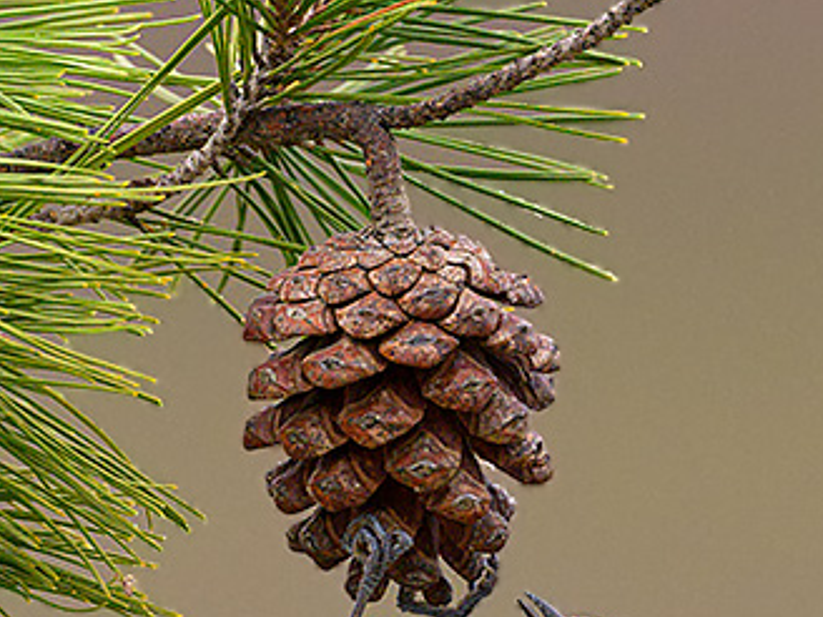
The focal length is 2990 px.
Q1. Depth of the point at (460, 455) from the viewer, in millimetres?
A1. 495 millimetres

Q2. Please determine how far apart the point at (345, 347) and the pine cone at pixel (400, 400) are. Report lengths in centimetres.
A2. 1.4 centimetres

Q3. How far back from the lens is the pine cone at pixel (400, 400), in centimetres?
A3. 49.1 centimetres

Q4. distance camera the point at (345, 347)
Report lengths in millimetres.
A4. 485 millimetres

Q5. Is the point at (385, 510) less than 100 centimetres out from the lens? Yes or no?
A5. Yes

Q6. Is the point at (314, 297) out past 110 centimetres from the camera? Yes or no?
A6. No

